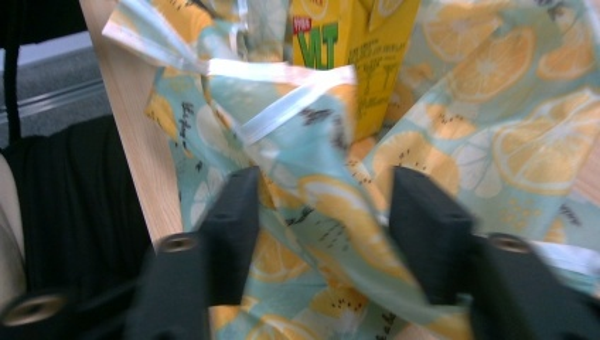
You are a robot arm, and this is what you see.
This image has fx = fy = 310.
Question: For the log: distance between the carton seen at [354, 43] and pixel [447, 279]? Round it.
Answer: Roughly 12 cm

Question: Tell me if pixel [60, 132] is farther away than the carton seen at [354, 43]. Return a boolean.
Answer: True

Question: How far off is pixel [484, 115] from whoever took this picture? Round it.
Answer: Roughly 19 cm

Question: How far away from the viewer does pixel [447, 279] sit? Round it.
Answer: Roughly 7 cm

